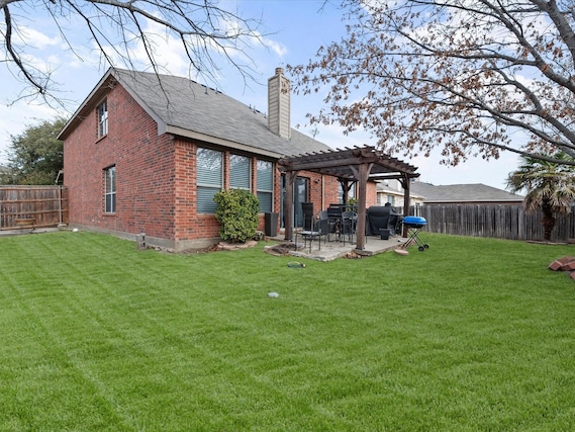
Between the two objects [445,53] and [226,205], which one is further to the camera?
[226,205]

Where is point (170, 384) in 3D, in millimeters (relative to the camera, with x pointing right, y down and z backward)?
(-897, 1291, -2455)

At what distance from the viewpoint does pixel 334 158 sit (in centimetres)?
872

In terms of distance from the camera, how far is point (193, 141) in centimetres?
841

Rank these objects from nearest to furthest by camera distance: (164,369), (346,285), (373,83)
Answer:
(164,369)
(346,285)
(373,83)

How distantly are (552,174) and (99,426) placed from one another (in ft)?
42.7

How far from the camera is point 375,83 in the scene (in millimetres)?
6903

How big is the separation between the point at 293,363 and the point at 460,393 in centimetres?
128

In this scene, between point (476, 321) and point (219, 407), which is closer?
point (219, 407)

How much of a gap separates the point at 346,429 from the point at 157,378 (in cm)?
151

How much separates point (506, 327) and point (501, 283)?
2.24m

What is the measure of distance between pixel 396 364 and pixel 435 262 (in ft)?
17.0

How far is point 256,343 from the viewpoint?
3.19 metres

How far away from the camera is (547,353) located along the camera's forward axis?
2904 millimetres

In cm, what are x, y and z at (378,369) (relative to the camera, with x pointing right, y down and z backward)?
(75, 127, -266)

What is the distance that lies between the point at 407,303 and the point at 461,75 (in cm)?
485

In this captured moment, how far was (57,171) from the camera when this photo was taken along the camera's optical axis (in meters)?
22.3

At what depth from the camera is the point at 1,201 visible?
13559 mm

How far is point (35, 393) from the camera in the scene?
92.5 inches

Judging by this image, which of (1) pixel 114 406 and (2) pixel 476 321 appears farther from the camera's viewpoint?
(2) pixel 476 321

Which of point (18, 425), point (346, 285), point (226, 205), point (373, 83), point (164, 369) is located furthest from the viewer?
point (226, 205)

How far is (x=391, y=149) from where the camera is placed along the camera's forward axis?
756cm

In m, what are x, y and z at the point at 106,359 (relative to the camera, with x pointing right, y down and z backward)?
(-1.62, 1.28, -2.86)
